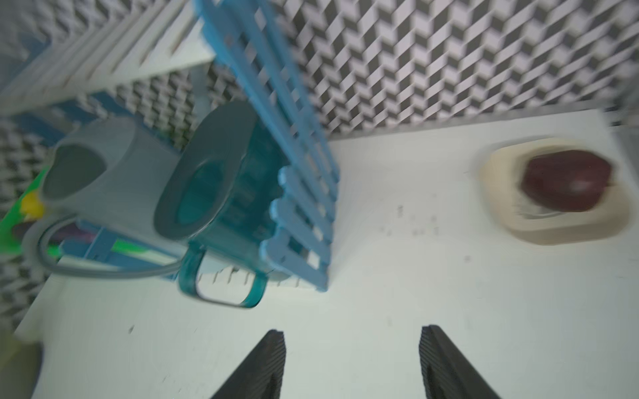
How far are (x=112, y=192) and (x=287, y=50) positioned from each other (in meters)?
0.23

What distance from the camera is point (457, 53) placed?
1.116 ft

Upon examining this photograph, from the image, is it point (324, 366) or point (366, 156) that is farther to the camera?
point (366, 156)

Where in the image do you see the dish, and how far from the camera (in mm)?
(553, 221), 297 mm

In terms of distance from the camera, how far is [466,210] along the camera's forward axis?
0.34 meters

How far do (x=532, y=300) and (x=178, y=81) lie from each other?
65.9 centimetres

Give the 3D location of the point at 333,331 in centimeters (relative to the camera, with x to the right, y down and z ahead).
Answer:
(0.7, 16.4, 31.2)

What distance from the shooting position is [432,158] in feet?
1.32

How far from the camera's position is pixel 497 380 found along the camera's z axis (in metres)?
0.25

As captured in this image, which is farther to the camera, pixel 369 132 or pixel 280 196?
pixel 369 132

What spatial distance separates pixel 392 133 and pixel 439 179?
13.3cm

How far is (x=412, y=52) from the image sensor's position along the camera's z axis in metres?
0.35

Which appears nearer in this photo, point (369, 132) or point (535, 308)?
point (535, 308)

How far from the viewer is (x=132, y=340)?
15.07 inches

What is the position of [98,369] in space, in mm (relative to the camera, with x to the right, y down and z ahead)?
(-389, 257, 375)

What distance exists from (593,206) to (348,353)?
0.34 m

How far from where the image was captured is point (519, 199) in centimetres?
32.3

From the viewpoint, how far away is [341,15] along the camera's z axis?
31.8 centimetres
